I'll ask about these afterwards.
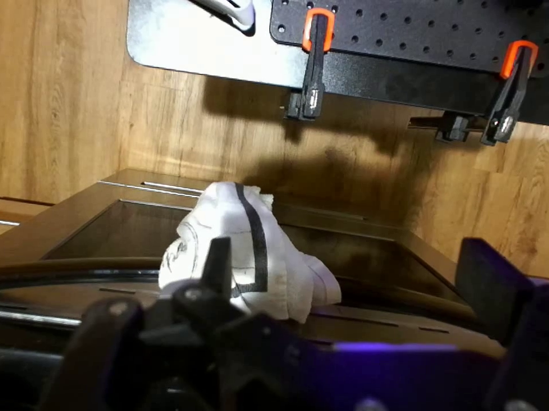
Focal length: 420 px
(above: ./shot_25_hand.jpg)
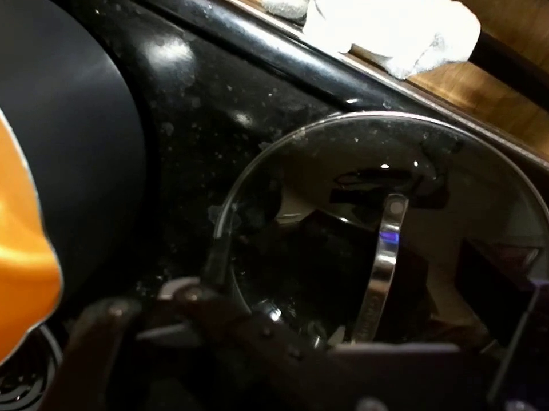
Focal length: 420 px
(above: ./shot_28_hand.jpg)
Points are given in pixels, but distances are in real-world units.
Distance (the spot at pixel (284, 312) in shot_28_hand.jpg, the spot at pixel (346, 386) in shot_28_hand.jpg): 280 mm.
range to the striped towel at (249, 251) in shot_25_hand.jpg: 399 mm.
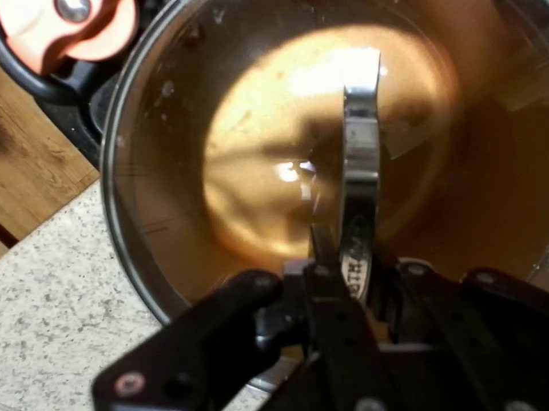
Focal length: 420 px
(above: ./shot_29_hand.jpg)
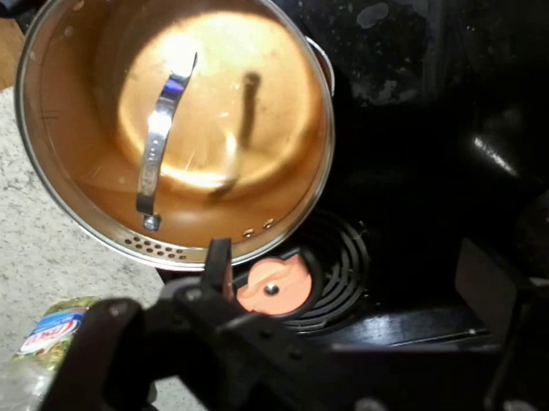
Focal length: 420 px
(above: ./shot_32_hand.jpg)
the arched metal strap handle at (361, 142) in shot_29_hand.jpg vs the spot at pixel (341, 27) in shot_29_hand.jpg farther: The spot at pixel (341, 27) in shot_29_hand.jpg.
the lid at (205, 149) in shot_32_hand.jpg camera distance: 444 mm.
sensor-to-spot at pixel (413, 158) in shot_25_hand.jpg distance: 1306 mm.
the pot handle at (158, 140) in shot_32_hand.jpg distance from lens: 253 mm.
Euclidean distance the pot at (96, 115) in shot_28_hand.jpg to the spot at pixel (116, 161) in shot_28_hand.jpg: 29 mm.
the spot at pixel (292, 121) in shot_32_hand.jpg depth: 424 mm.
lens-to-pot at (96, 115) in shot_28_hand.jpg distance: 226 mm.
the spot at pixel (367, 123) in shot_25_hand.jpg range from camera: 1265 mm.
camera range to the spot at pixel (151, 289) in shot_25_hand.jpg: 412 mm.
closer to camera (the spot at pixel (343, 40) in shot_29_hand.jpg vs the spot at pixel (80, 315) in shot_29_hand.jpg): The spot at pixel (343, 40) in shot_29_hand.jpg.
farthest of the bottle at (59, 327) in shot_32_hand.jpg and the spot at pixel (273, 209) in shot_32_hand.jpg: The bottle at (59, 327) in shot_32_hand.jpg.
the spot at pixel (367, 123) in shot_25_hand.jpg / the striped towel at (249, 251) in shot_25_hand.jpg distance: 962 mm.
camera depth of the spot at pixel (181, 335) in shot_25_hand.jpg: 113 mm.
